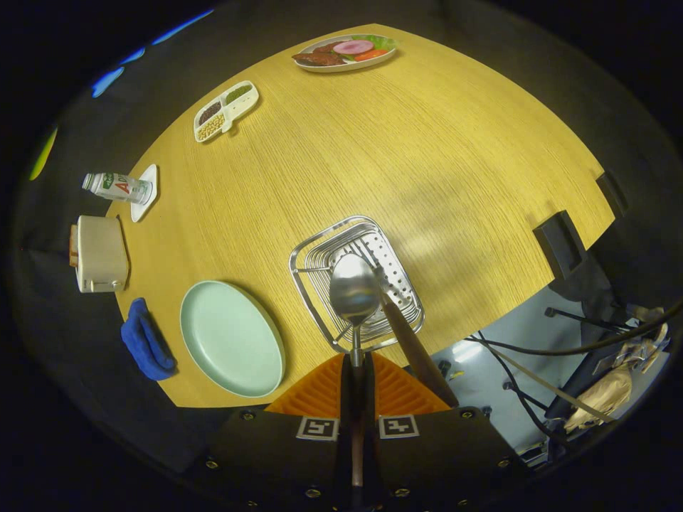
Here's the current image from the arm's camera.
The surface at (x=383, y=129) lies at roughly 25 centimetres from the camera.
The distance from the camera to the surface at (x=207, y=185) is 33 centimetres.
Checking the surface at (x=390, y=125) against the surface at (x=393, y=371), the farther from the camera turns out to be the surface at (x=390, y=125).
When the surface at (x=353, y=295) and the surface at (x=390, y=110) are compared by distance to the camera, the closer is the surface at (x=353, y=295).
The surface at (x=552, y=233) is at a depth of 17 centimetres.
